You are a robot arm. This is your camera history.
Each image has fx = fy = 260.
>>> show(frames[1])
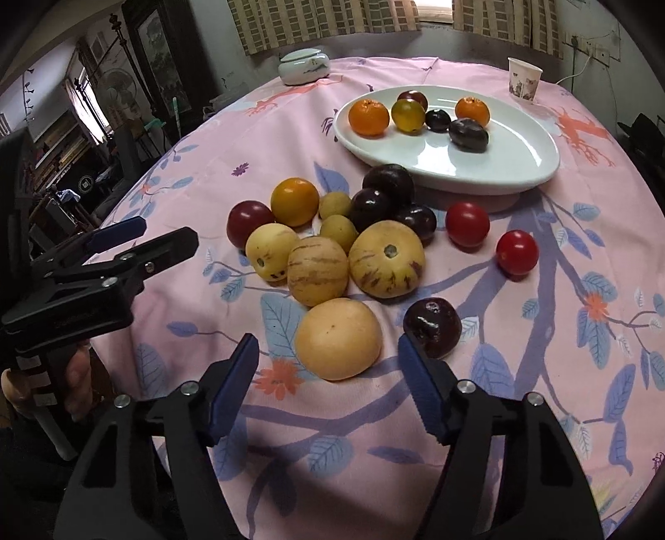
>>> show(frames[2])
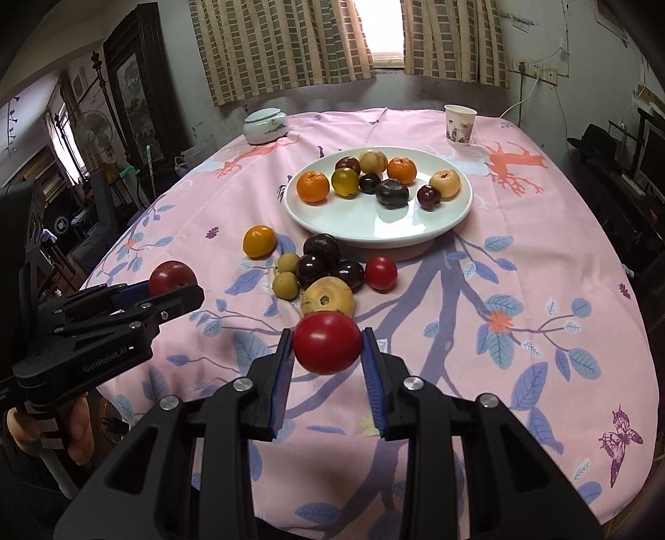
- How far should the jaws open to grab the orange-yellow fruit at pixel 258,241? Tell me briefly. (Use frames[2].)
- I'd say 1.7 inches.
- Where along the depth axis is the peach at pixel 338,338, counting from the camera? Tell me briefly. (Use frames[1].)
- I'd say 4.6 inches.
